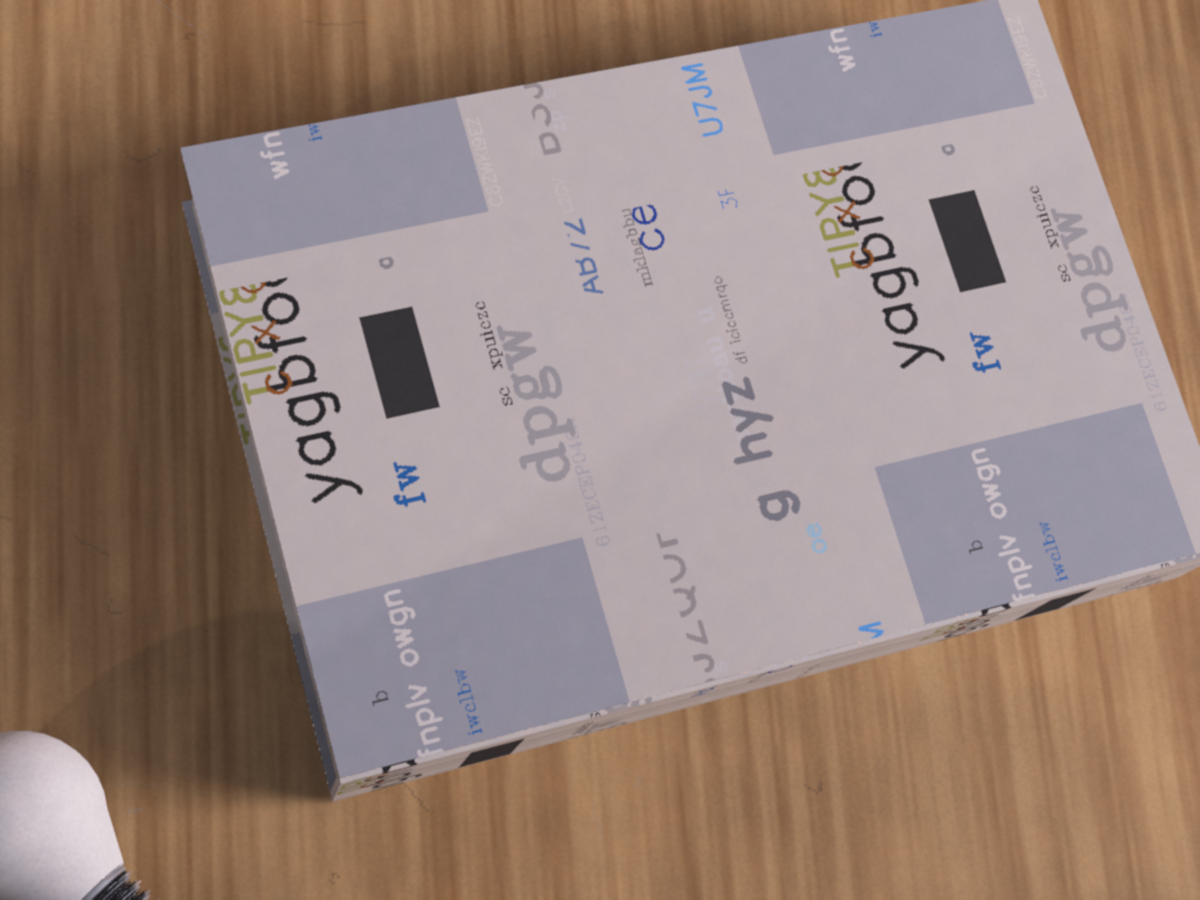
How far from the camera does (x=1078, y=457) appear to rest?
0.456m

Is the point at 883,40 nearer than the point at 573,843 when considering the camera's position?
No

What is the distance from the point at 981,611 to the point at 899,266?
3.09 inches

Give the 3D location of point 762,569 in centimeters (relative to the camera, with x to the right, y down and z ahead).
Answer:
(3.4, 2.5, 43.6)

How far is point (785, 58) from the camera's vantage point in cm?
47.1

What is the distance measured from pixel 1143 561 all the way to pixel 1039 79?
0.115 meters

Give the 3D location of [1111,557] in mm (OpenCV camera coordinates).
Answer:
(111, 23, 451)

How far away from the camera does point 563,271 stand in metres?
0.447

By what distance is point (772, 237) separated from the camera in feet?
1.503

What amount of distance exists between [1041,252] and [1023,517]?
0.062 meters

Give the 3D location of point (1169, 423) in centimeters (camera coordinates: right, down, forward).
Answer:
(12.6, -0.6, 46.3)

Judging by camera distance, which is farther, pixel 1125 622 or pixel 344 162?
pixel 1125 622

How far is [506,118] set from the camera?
45.5 cm

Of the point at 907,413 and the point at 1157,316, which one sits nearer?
the point at 907,413

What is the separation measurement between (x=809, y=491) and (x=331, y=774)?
11.7 cm

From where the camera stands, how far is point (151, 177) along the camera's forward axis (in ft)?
1.535

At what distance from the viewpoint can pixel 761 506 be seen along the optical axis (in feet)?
1.443

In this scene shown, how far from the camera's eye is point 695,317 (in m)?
0.449

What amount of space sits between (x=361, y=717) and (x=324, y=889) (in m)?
0.043

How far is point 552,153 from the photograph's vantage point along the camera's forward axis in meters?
0.454

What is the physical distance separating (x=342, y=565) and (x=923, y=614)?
0.122 m
